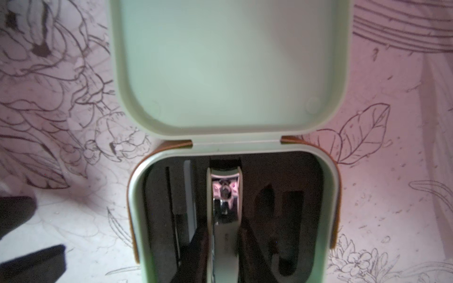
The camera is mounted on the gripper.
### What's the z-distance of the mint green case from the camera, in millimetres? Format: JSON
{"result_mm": 81}

